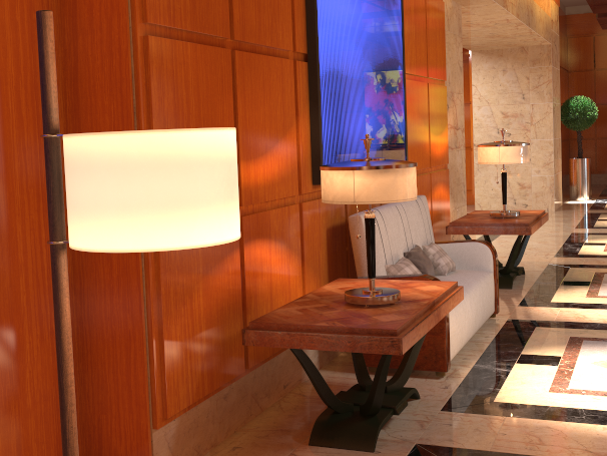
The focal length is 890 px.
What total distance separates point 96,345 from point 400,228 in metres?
2.76

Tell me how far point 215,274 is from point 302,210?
1.14 meters

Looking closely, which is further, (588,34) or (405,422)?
(588,34)

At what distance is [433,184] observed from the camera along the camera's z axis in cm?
806

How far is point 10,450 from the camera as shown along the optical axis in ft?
10.7

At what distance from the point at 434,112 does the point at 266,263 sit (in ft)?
13.1

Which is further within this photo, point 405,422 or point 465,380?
point 465,380

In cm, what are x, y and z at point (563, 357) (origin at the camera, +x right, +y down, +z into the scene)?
(159, 79, 555)

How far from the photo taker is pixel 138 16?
3.44m

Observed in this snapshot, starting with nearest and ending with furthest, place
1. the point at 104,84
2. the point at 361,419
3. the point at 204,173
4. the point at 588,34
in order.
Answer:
the point at 204,173 < the point at 104,84 < the point at 361,419 < the point at 588,34

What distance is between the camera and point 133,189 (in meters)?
1.39

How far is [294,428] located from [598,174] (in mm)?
18372

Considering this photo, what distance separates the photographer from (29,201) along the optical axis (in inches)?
132

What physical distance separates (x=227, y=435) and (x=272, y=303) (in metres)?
0.74

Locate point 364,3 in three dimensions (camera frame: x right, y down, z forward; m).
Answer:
(0.41, -1.51, 5.95)

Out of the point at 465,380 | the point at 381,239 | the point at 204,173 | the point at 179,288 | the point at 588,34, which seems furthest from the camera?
the point at 588,34

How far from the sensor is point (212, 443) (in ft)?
13.5

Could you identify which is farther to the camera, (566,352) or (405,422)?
(566,352)

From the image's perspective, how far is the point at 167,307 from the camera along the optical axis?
3617 millimetres

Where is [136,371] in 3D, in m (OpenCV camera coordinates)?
(-0.67, 0.58, 3.56)

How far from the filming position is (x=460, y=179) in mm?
9430

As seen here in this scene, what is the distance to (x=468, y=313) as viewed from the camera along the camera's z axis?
5.65 meters

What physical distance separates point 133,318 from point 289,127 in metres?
1.71
